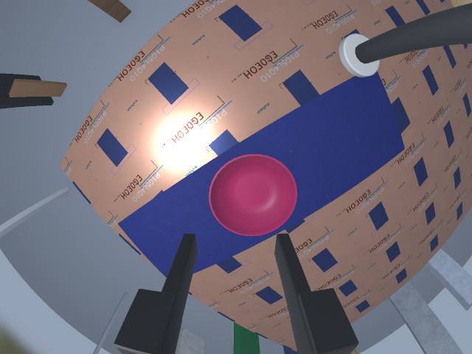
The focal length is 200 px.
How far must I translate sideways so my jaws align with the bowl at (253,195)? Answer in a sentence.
It's 33 millimetres right.
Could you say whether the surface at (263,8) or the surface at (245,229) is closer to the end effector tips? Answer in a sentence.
The surface at (245,229) is the nearer one.
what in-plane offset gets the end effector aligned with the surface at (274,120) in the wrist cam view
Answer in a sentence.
Go 69 millimetres right and 89 millimetres up.
